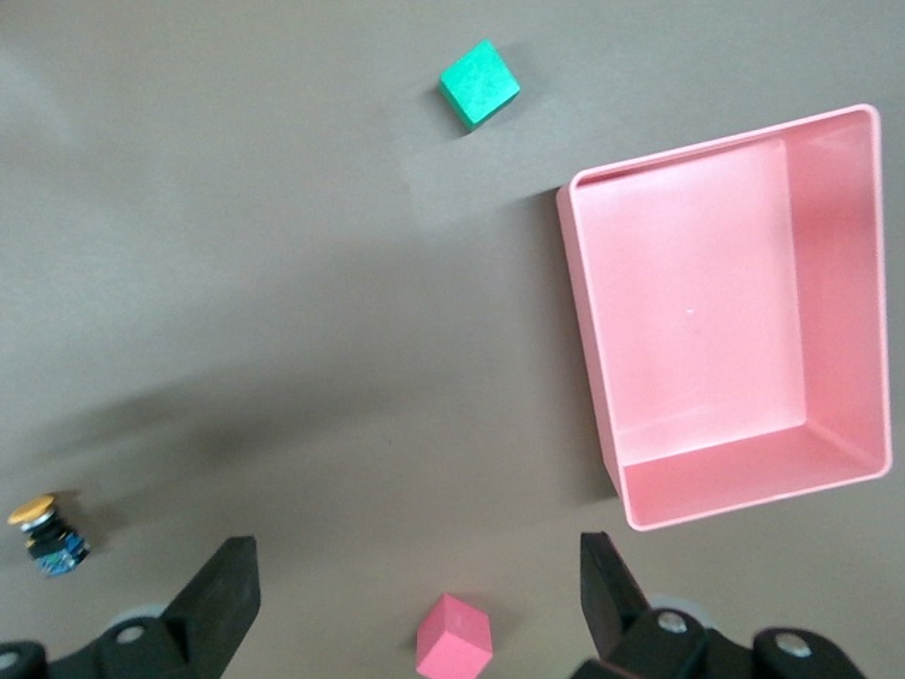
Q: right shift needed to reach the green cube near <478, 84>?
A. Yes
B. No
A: A
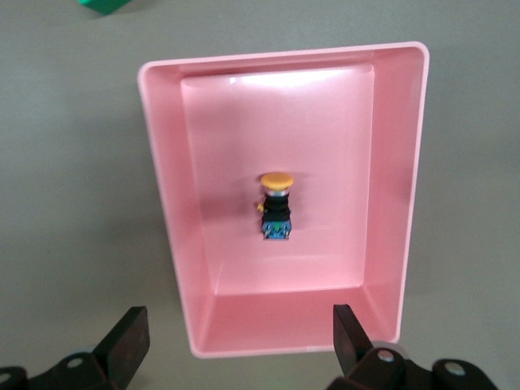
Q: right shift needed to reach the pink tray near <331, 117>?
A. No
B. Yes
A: B
